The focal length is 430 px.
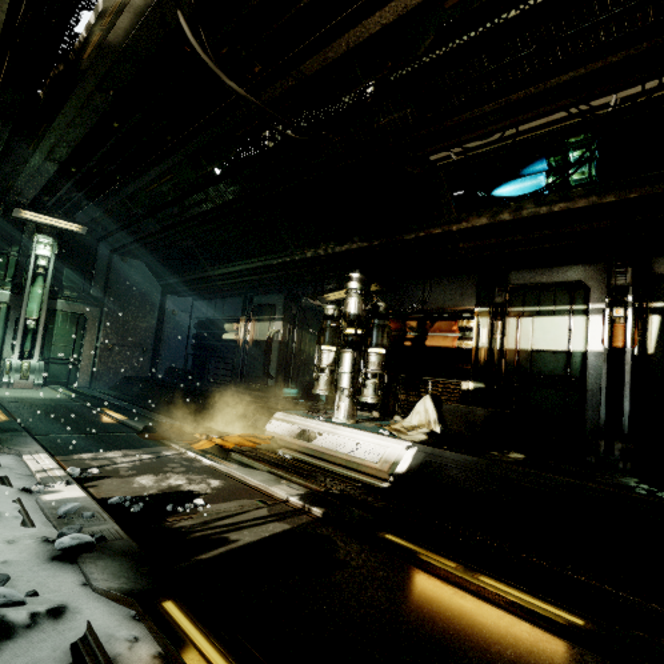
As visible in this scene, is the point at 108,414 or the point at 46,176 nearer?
the point at 108,414

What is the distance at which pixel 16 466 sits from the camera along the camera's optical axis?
13.9 ft

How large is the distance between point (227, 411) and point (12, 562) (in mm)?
6096

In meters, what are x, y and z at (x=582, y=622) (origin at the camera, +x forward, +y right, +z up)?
(2.33, 1.35, -1.57)

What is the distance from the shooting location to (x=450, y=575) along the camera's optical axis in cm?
278

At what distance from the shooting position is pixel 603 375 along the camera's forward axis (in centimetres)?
539

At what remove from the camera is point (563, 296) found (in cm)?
607

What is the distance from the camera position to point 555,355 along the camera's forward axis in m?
6.05

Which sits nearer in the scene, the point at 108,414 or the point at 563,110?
the point at 563,110

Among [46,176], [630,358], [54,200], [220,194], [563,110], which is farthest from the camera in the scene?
[54,200]

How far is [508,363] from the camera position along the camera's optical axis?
652cm

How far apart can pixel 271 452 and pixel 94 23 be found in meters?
5.36

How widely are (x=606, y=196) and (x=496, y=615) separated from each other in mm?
4411

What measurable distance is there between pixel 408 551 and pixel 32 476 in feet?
11.4

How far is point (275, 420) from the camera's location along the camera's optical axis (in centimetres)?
730

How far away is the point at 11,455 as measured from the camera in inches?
182

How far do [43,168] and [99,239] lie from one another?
3365 mm

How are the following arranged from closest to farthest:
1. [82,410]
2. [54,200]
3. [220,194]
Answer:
[220,194], [82,410], [54,200]

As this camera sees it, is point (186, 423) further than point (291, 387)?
No

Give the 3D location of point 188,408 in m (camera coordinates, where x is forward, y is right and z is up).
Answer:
(9.19, -3.07, -1.64)

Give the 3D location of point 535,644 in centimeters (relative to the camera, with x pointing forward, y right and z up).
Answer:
(215, 102, -157)

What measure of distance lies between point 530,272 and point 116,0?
6.06 m

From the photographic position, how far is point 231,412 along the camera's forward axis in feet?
27.0
